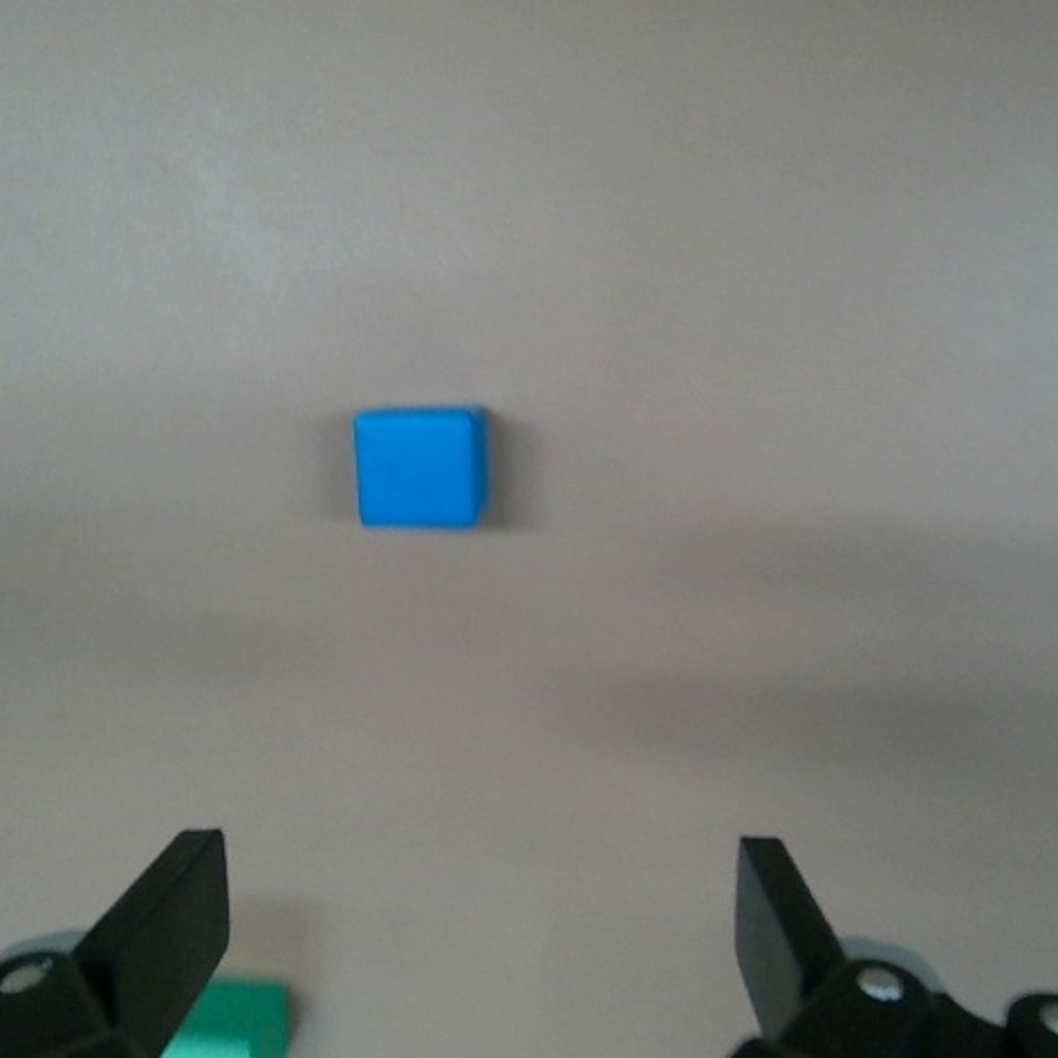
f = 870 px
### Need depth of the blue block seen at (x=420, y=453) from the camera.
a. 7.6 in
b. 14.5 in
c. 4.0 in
b.

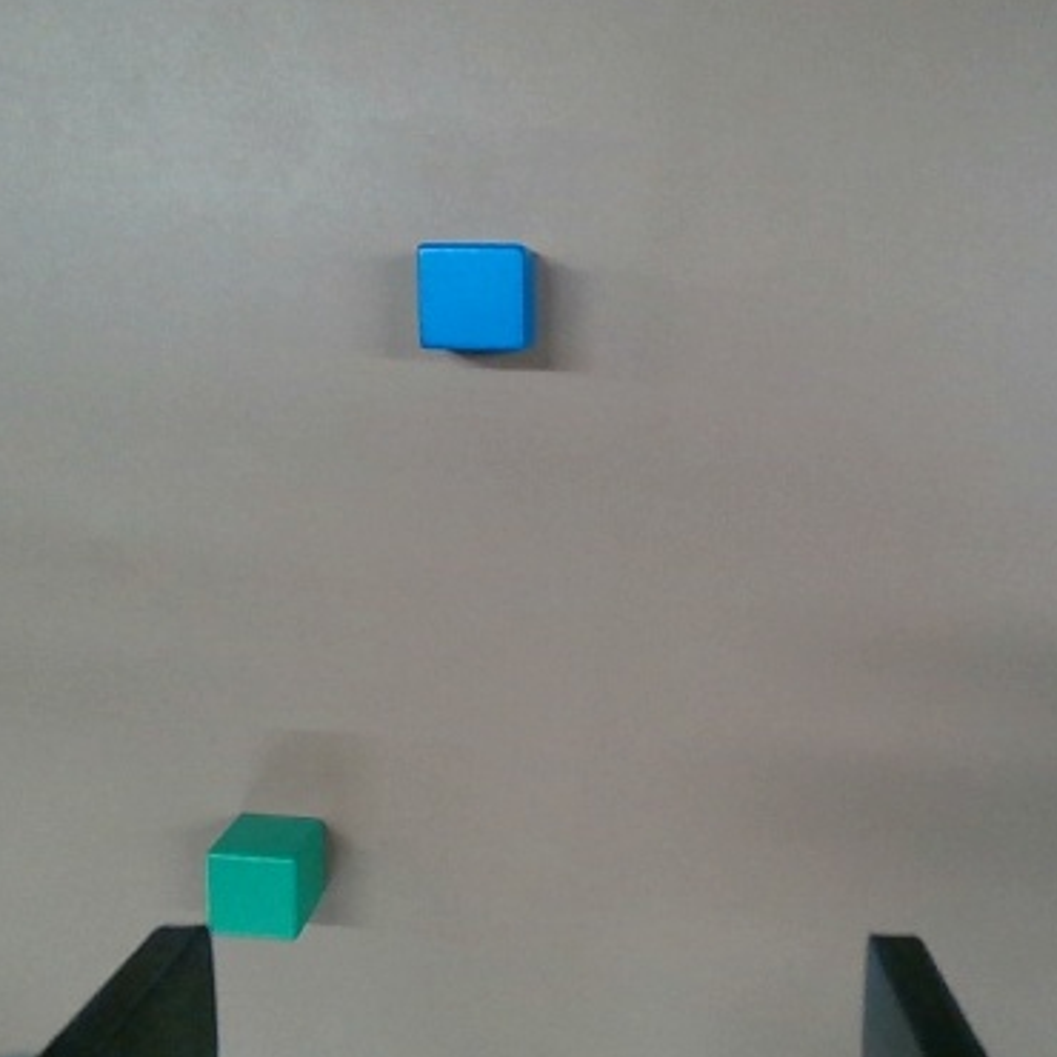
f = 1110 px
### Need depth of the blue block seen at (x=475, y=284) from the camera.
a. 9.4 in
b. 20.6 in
b.

